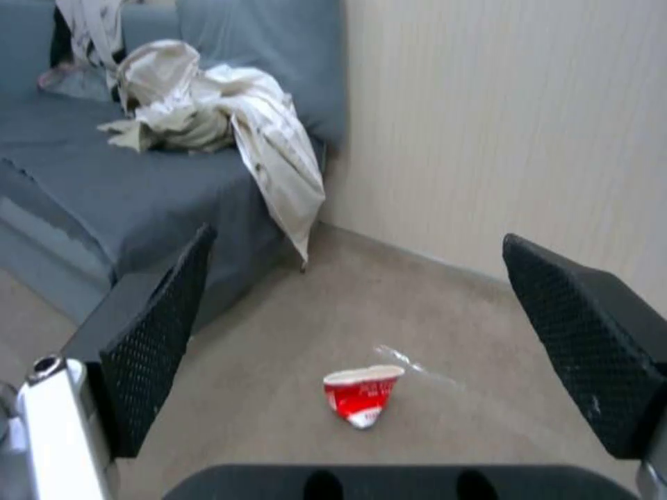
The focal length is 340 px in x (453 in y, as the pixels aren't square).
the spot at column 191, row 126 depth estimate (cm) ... 87.9
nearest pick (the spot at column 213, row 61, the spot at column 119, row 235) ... spot at column 119, row 235
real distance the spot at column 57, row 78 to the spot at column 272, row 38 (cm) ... 101.2
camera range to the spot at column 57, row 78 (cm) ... 137.5
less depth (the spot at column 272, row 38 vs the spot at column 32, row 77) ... spot at column 272, row 38
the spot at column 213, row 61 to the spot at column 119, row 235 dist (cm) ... 68.6
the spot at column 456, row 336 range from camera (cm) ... 86.6
